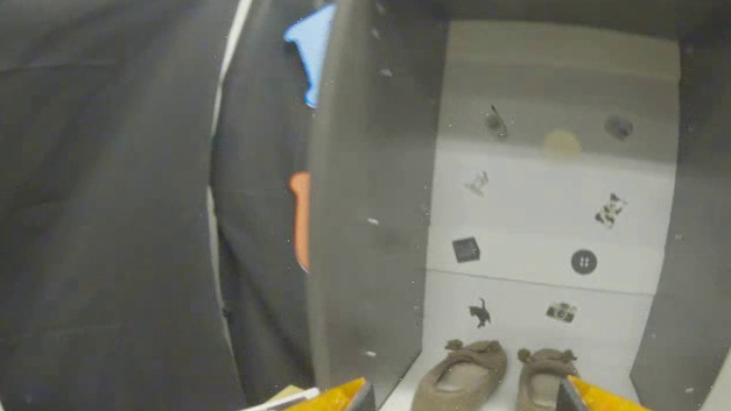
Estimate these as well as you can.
Query: ok so the spot at x=323, y=202 and the spot at x=653, y=125, which one is further away from the camera in this shot
Result: The spot at x=653, y=125
Query: Roughly how far is the spot at x=199, y=211 from the shoe cabinet seen at x=375, y=165 in the actual scene (mm)?
Result: 813 mm
Query: Depth to the shoe cabinet seen at x=375, y=165, please. Use mm.
Result: 387 mm
Query: Do you think the spot at x=199, y=211 or the spot at x=511, y=8 is closer to the camera?
Result: The spot at x=511, y=8
Query: Range to the spot at x=641, y=30 (mm)?
Result: 401 mm
